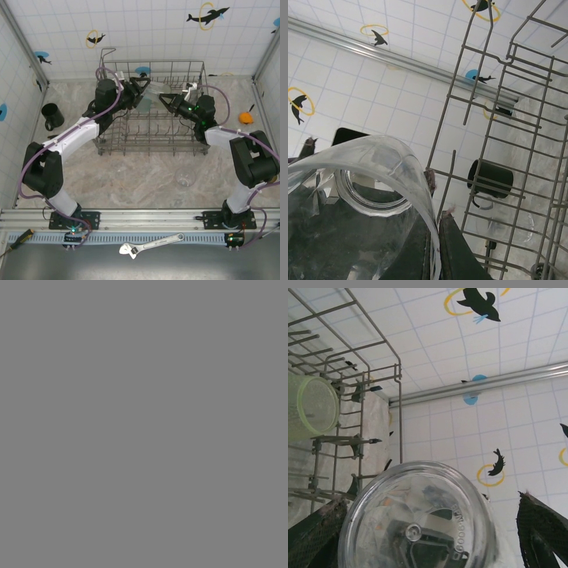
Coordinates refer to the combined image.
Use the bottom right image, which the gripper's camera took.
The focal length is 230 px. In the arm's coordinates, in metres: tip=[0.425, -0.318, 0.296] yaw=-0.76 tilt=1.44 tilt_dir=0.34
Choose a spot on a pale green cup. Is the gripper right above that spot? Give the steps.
Pale green cup: pixel (291, 410)
Going straight down, the gripper lands at: (433, 507)
Offset right in the picture ≈ 0.019 m, after correcting for the viewing angle (in raw pixels, the point is left of the landing spot)
Offset up in the picture ≈ 0.099 m
Picture right, in the arm's axes = (cos(yaw), sin(yaw)) = (cos(-0.76), sin(-0.76)) = (0.725, -0.689)
Picture up, in the arm's axes = (-sin(yaw), cos(yaw)) = (0.689, 0.725)
Move = offset right · picture right + offset up · picture up = 0.019 · (0.725, -0.689) + 0.099 · (0.689, 0.725) = (0.082, 0.059) m
Goal = tip + move = (0.425, -0.318) + (0.082, 0.059) = (0.507, -0.259) m
Distance to move = √(0.082² + 0.059²) = 0.101 m
Lined up (within 0.02 m)? 0.101 ≥ 0.02, so no
